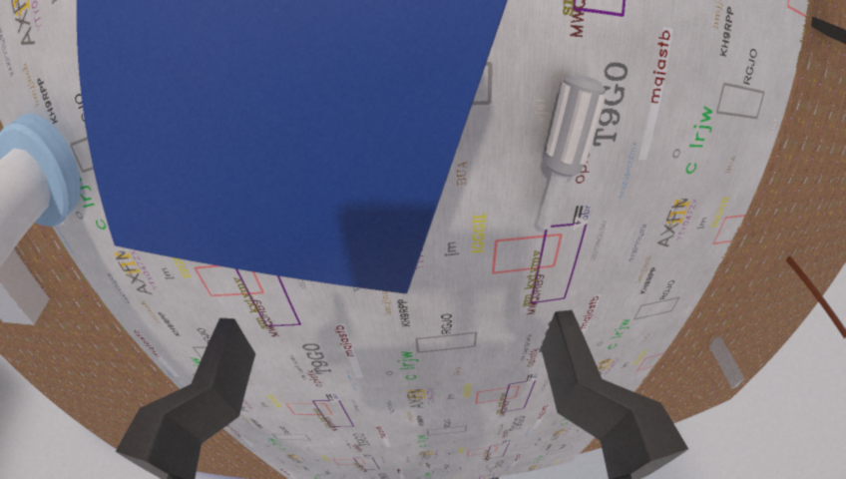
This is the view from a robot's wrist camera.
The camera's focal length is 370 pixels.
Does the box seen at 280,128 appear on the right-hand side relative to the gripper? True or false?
False.
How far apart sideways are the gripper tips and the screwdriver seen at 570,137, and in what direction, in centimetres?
9.2 cm right.
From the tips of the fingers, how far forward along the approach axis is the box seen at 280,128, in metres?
About 0.020 m.
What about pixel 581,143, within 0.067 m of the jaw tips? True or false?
False.
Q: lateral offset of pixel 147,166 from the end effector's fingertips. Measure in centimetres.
7.8 cm left.
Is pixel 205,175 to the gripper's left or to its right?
Left.
